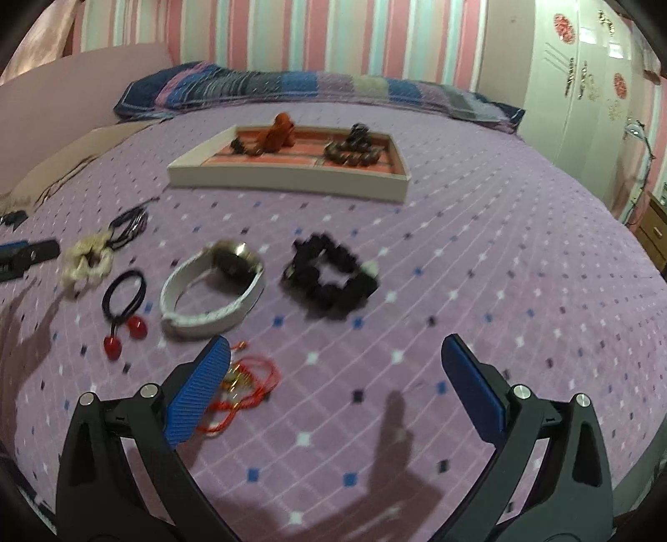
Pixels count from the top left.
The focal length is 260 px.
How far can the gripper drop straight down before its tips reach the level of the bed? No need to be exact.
30 mm.

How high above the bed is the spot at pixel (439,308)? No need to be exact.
0 mm.

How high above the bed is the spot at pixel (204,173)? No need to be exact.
21 mm.

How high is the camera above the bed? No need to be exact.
145 mm.

